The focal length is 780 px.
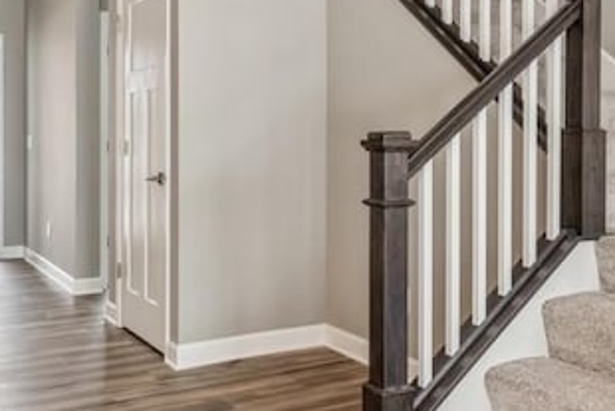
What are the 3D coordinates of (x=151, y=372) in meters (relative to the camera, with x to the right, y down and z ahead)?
(-0.72, 0.77, 3.74)

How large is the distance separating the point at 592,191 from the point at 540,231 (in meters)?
0.28

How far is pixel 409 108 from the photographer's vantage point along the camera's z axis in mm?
3443

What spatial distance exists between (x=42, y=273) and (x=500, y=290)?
4.75m

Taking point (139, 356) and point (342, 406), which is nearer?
point (342, 406)

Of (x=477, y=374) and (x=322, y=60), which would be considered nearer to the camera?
(x=477, y=374)

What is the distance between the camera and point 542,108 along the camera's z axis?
120 inches

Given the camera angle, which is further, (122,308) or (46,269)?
(46,269)

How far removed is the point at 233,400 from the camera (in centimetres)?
331

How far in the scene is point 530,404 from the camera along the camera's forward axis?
2323 mm

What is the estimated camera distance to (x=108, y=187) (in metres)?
5.49

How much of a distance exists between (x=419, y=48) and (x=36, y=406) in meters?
2.18

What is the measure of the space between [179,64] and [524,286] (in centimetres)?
199

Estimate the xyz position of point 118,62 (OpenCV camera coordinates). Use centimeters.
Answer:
(-112, -85, 465)

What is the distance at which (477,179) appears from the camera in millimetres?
2391

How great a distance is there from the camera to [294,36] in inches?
155

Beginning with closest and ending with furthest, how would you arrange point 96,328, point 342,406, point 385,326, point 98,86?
point 385,326 → point 342,406 → point 96,328 → point 98,86

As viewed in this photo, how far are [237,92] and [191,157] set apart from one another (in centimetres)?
40

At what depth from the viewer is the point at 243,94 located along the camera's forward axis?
152 inches

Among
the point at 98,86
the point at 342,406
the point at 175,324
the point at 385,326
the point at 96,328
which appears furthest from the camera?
the point at 98,86

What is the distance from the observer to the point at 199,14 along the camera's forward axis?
371cm

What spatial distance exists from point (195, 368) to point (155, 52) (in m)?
1.59

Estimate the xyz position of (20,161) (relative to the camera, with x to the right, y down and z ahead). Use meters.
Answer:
(-2.60, -0.41, 7.21)
